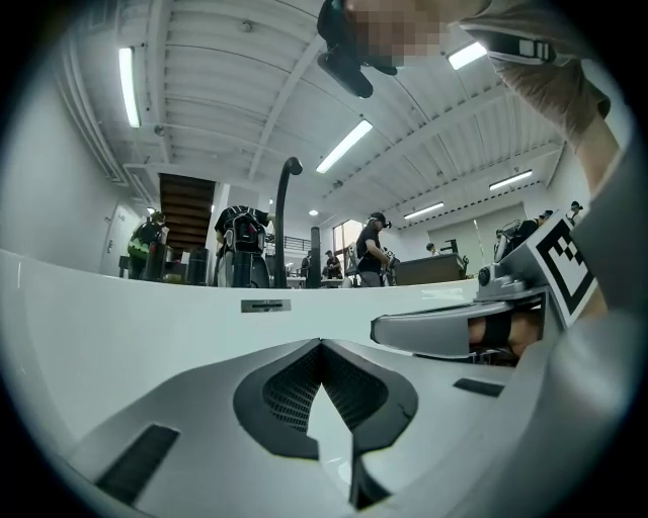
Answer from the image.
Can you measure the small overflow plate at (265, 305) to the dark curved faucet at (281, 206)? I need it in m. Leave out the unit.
0.26
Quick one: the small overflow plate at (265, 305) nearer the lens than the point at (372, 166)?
yes
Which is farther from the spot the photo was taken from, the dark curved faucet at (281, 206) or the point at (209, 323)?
dark curved faucet at (281, 206)
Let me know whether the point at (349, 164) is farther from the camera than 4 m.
no
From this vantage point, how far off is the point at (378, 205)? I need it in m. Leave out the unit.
4.12
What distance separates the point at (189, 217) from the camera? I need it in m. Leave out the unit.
2.93
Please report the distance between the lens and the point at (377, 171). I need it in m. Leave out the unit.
2.55
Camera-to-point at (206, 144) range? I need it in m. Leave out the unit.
1.84
